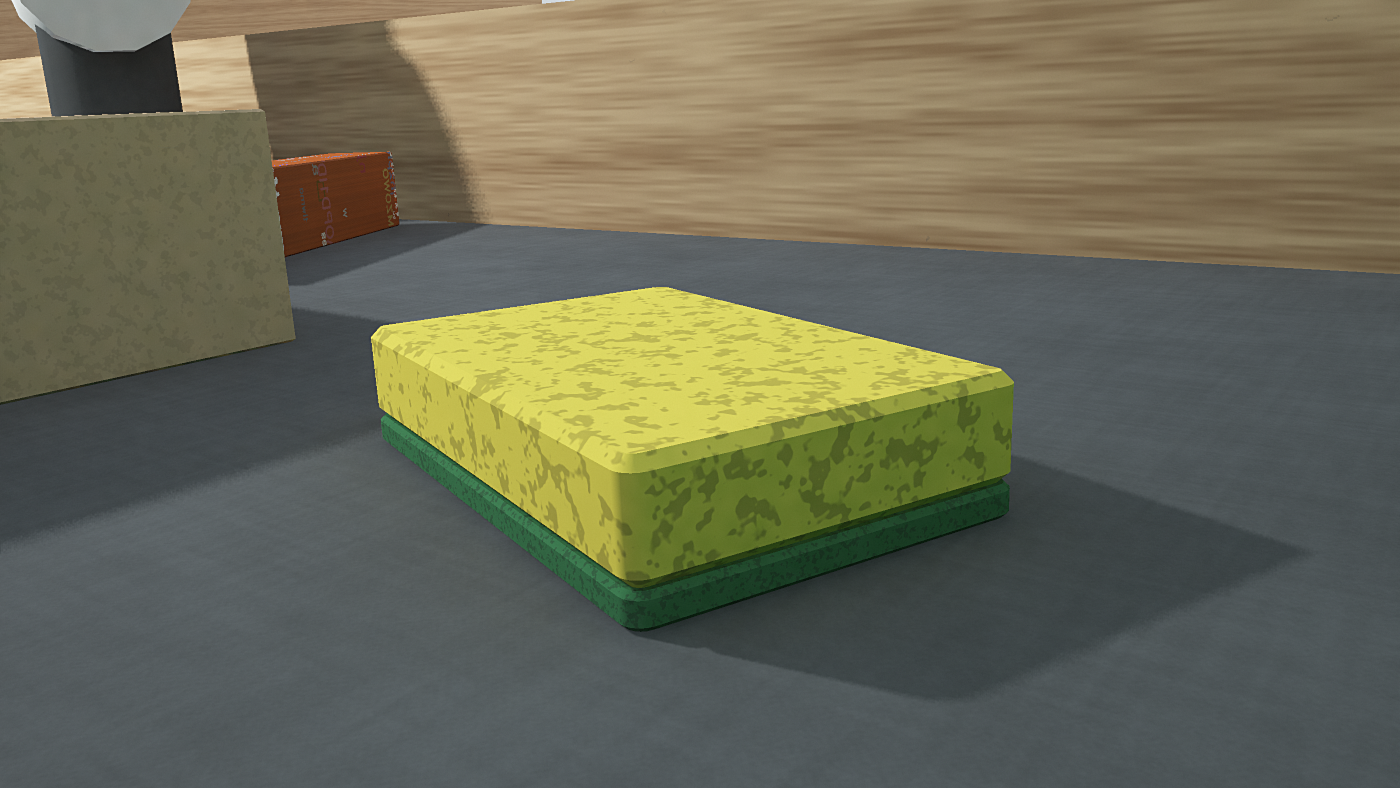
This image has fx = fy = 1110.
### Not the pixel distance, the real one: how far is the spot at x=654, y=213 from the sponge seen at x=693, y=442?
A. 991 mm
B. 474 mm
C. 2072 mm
B

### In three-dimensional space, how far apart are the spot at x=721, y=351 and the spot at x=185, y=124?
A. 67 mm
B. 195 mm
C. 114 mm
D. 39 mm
B

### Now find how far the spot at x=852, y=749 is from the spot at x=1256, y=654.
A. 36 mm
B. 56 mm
B

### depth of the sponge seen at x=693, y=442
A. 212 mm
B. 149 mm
B

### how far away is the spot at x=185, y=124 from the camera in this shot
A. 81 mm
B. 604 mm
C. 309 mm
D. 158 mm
C

